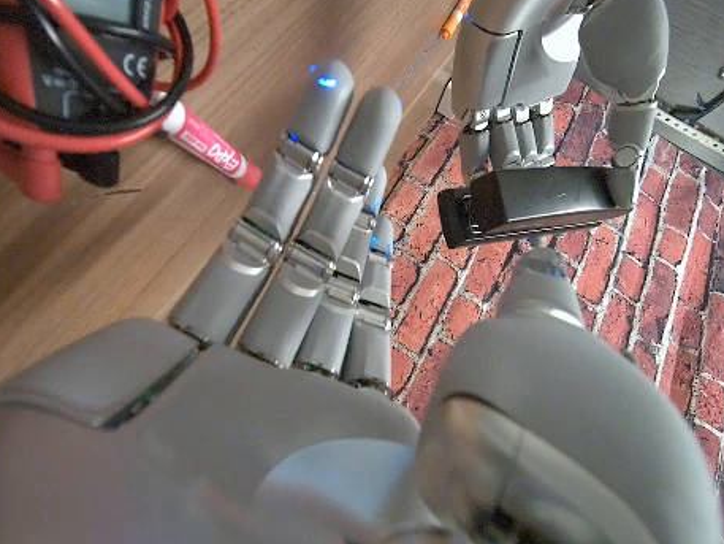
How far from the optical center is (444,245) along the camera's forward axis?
2.333 ft

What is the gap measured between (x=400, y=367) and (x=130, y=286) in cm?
46.6

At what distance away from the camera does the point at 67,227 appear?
0.164 metres

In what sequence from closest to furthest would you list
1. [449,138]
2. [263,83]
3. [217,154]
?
[217,154] → [263,83] → [449,138]

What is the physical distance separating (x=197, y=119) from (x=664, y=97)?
2.035 m

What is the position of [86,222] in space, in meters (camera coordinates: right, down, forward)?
(-0.139, -0.023, 0.172)

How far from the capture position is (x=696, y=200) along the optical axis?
86.3cm

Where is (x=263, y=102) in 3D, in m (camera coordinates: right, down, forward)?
(-0.071, -0.111, 0.254)

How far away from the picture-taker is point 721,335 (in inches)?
28.81

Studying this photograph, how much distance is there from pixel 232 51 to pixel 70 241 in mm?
129

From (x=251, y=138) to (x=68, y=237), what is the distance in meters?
0.136

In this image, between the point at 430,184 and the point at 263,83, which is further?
the point at 430,184

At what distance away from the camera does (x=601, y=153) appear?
2.889ft

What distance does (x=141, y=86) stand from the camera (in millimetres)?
107

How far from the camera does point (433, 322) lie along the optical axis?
0.648m

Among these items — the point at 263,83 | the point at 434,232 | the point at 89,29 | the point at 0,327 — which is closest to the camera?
the point at 89,29

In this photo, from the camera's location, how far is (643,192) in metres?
0.848

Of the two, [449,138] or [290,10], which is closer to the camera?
[290,10]

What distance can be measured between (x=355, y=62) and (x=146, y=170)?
241 mm

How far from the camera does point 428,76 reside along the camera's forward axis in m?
0.645

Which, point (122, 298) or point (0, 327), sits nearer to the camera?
point (0, 327)

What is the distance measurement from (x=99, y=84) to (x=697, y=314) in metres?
1.002

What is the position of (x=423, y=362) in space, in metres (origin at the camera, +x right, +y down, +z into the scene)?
(0.106, 0.147, 0.618)
